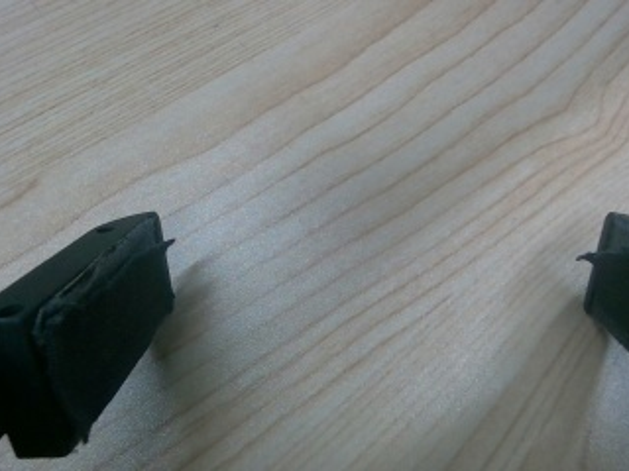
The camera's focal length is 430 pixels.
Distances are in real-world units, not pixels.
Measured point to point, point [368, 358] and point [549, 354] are 1.6 inches apart.
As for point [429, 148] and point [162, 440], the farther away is point [429, 148].
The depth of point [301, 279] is 4.0 inches.
